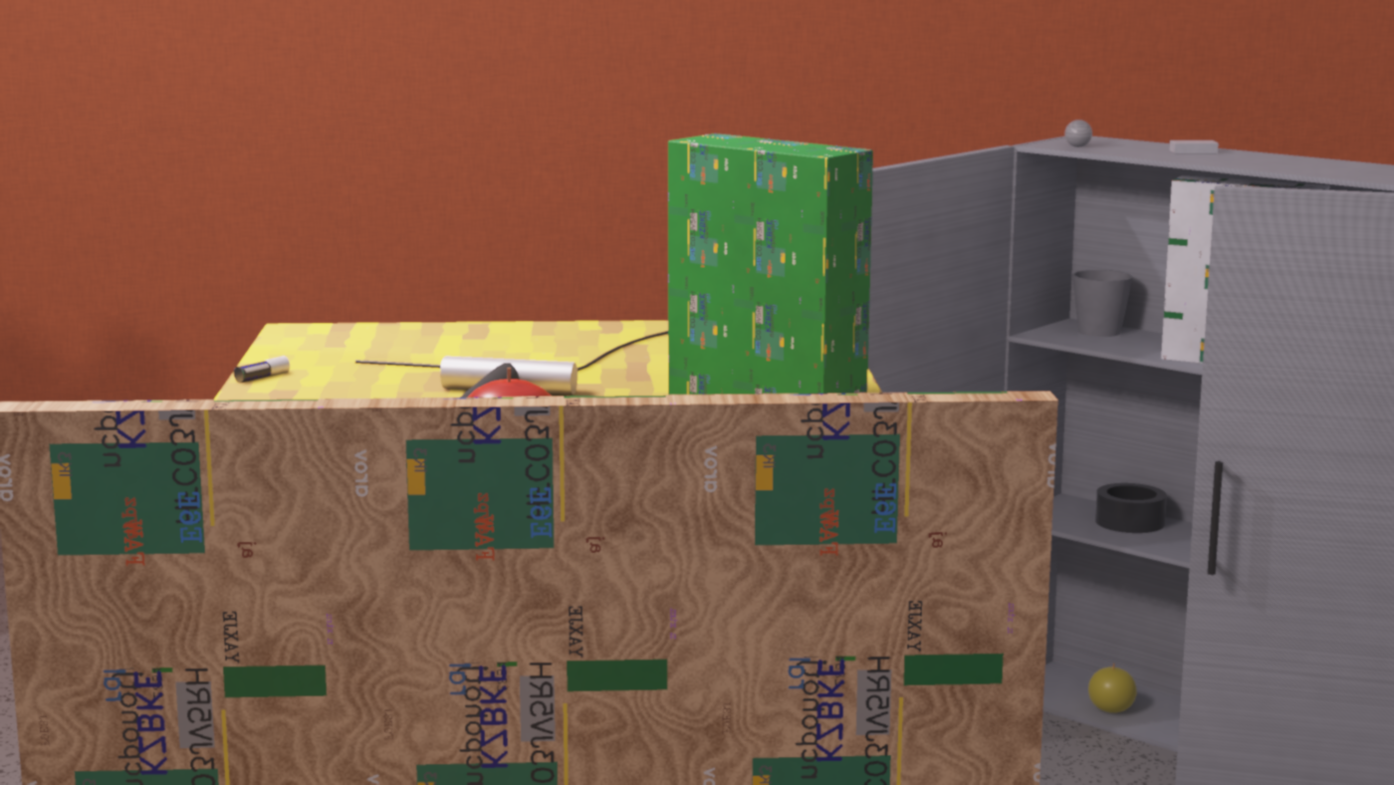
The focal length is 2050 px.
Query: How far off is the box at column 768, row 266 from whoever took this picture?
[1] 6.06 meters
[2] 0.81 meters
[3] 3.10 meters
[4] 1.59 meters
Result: [4]
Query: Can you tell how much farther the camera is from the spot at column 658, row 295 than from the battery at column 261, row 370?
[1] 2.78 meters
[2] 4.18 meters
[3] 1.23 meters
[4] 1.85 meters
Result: [1]
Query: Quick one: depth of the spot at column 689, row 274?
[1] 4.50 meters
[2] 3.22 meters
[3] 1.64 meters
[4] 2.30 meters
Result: [3]
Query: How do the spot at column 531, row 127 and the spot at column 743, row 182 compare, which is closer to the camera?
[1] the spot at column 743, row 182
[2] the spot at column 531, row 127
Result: [1]
